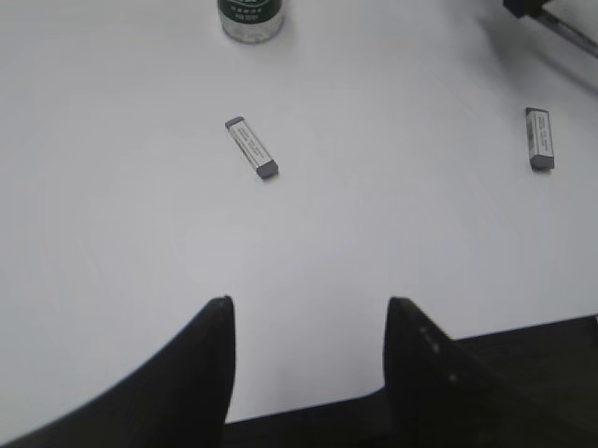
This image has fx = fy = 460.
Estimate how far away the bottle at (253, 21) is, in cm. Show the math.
Physical size ≈ 5.5 cm
Opposite edges: (221, 21), (282, 21)
Apparent size = 282 − 221 = 61 px
Depth = focal length × physical size ÷ apparent size = 460 × 5.5 ÷ 61 = 41.5 cm
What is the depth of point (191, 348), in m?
0.09
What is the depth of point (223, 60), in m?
0.42
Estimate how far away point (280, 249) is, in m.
0.34
